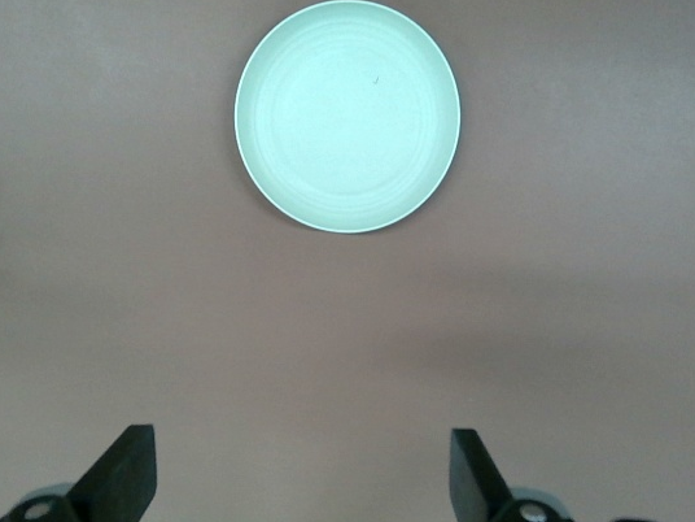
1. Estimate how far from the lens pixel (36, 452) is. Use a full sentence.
The camera depth at pixel (36, 452) is 59.8 cm.
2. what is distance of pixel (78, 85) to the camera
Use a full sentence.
The picture puts pixel (78, 85) at a depth of 50.3 cm.
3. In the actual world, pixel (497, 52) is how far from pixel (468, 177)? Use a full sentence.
Pixel (497, 52) and pixel (468, 177) are 12.8 cm apart.
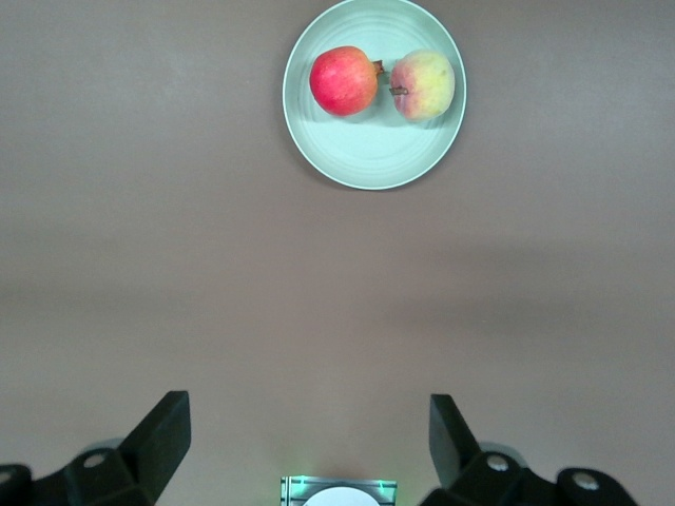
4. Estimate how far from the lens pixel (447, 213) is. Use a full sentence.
The camera depth at pixel (447, 213) is 55.9 cm.
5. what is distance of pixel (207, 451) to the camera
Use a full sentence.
The picture puts pixel (207, 451) at a depth of 66.9 cm.
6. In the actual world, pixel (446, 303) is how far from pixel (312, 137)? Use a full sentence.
Pixel (446, 303) and pixel (312, 137) are 30.0 cm apart.
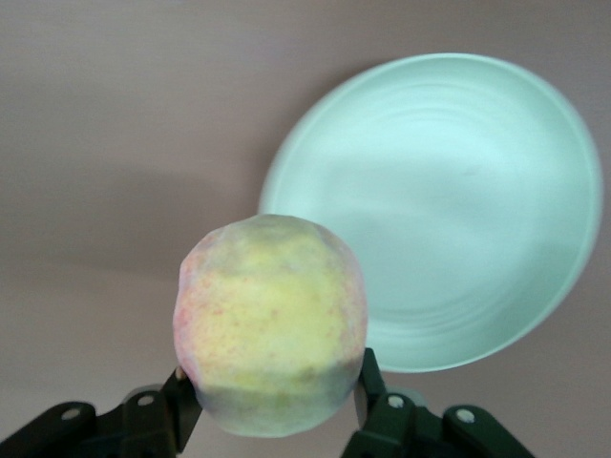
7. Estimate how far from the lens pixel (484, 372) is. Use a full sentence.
The camera depth at pixel (484, 372) is 32.0 cm.
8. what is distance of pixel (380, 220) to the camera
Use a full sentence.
The picture puts pixel (380, 220) at a depth of 26.9 cm.
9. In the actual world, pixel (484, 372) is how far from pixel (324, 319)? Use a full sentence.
Pixel (484, 372) and pixel (324, 319) are 27.8 cm apart.
